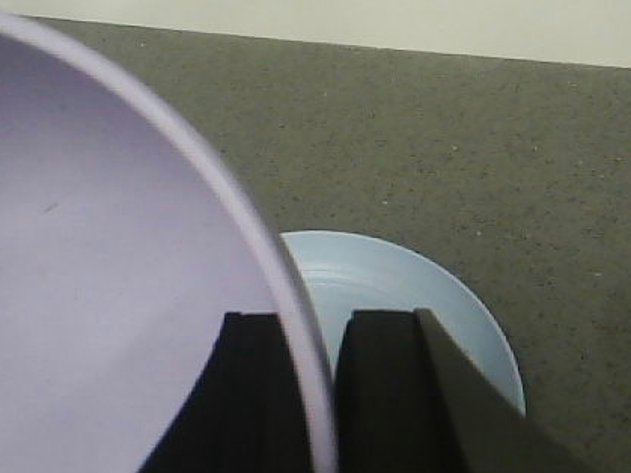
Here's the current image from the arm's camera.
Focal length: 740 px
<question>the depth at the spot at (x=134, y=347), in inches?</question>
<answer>about 6.2 inches</answer>
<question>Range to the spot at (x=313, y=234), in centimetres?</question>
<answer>about 46.8 centimetres</answer>
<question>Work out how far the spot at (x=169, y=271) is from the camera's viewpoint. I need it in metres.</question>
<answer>about 0.150 metres</answer>
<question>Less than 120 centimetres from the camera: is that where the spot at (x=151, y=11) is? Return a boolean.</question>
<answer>true</answer>
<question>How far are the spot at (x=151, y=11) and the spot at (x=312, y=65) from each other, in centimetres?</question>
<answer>about 19.0 centimetres</answer>
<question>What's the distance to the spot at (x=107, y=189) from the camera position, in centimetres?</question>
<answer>about 14.7 centimetres</answer>
